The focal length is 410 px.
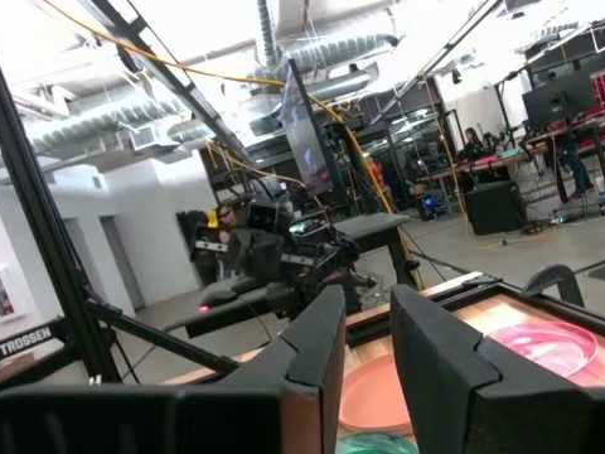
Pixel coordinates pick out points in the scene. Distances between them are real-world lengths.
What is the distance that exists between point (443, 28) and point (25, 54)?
4.498 meters

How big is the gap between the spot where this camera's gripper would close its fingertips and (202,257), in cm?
53.7

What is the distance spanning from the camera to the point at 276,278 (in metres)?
0.638

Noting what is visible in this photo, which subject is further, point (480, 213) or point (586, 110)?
point (480, 213)

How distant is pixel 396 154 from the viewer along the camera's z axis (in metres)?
5.381

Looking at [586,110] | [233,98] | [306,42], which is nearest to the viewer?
[586,110]

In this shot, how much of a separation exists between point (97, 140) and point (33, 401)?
18.272 feet

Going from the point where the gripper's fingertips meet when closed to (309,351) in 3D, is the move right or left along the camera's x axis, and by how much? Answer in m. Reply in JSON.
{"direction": "left", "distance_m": 0.018}

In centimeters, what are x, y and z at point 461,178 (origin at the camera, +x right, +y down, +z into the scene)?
(196.6, -59.8, 488.4)

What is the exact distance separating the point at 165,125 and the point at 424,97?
3344 millimetres

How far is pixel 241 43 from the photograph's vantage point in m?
4.390

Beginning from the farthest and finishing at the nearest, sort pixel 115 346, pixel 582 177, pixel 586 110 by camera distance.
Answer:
1. pixel 582 177
2. pixel 586 110
3. pixel 115 346

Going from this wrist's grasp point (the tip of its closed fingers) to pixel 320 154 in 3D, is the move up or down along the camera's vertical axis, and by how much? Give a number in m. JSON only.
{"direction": "up", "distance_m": 0.221}

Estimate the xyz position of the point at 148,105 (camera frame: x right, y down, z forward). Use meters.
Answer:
(-1.671, -1.328, 4.604)

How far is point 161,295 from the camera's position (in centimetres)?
542.0

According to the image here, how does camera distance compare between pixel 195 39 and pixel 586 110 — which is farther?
pixel 195 39

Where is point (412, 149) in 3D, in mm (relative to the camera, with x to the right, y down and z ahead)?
(1479, -1035, 5360)

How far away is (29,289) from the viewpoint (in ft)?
14.687

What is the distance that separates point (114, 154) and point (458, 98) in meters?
4.434

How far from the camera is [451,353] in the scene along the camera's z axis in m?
0.070

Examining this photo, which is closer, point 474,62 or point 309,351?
point 309,351

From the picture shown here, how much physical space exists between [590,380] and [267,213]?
47.0cm

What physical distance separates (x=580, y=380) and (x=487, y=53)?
5737 mm

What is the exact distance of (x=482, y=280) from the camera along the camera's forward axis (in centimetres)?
78.5

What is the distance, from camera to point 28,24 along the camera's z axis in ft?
11.223

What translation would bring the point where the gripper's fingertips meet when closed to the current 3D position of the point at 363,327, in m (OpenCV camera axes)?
(0.099, 0.173, 0.669)

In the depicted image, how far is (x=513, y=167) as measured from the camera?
4.264 metres
